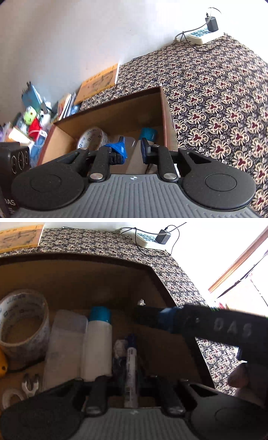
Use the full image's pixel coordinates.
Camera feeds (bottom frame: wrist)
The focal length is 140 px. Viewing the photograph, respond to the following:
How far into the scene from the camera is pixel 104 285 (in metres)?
0.201

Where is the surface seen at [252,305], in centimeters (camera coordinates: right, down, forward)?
(157.6, -35.4, 133.2)

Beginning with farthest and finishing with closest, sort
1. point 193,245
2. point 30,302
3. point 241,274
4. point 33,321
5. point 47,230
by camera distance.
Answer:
point 241,274 → point 193,245 → point 47,230 → point 33,321 → point 30,302

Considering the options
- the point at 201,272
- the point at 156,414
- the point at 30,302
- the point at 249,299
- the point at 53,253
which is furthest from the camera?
the point at 249,299

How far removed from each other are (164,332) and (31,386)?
18.2cm

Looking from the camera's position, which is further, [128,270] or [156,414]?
[128,270]

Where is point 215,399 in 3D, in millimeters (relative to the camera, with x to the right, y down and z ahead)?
(46, 38, 61)

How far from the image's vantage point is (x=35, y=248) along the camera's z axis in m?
0.260

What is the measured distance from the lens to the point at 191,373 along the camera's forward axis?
14.6 cm

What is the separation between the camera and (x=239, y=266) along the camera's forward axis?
1009mm

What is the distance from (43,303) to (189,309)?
0.517 feet

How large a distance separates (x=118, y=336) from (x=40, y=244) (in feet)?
1.179

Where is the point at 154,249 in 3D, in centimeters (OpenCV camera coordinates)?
(8.7, -36.0, 53.6)

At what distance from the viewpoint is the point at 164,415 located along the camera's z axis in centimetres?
5.5

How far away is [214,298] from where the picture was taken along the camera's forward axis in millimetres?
1507

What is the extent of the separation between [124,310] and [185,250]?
29.79 inches

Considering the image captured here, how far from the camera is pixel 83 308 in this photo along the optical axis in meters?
0.226

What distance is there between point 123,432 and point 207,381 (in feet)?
0.381

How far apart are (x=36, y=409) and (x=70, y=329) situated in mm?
141

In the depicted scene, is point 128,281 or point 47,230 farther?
point 47,230

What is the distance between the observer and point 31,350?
0.128m

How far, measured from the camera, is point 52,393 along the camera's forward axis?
0.225 feet

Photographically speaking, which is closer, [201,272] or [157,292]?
[157,292]
